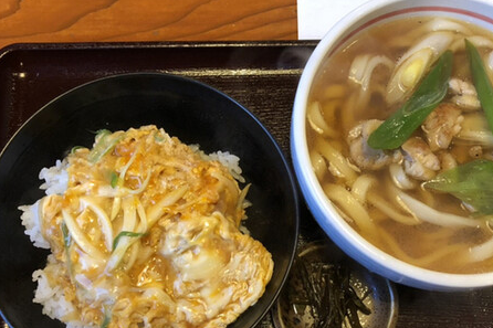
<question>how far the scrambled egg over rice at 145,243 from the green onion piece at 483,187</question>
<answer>~17.9cm</answer>
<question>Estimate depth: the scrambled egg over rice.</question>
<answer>~37.9cm</answer>
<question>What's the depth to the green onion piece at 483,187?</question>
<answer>~34.3cm</answer>
